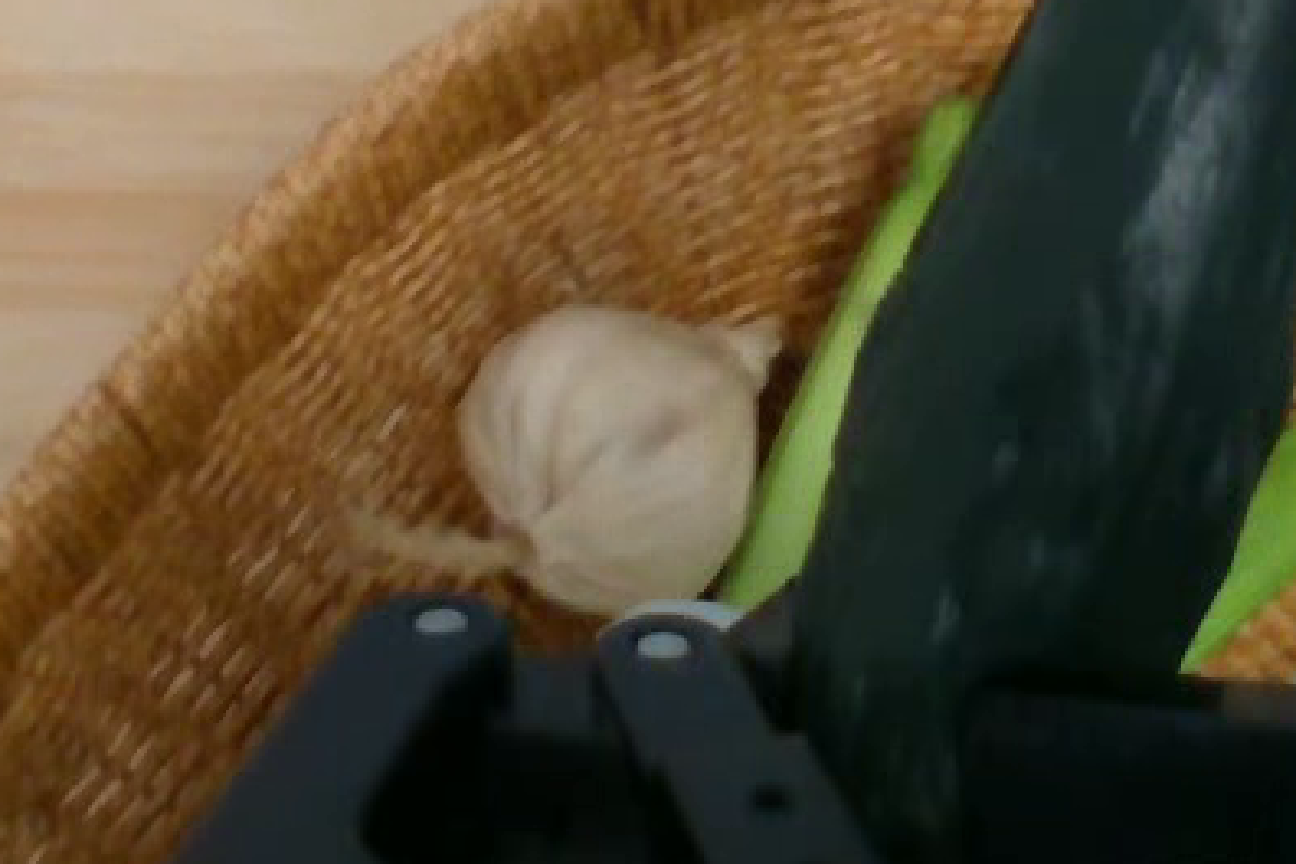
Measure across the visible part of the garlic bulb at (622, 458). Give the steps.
True size ≈ 4.7 cm
Edge pixels: (459, 431), (749, 480)
Size in the image = √((749 - 459)² + (480 - 431)²) = 294 px
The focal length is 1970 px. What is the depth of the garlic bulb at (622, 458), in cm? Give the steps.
Distance from the camera = focal length × true size / size in the image = 1970 × 4.7 / 294 = 31.5 cm
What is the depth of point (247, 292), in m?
0.297
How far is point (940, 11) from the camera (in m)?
0.322
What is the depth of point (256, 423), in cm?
30.9
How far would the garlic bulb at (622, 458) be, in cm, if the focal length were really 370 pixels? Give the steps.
Distance from the camera = focal length × true size / size in the image = 370 × 4.7 / 294 = 5.9 cm
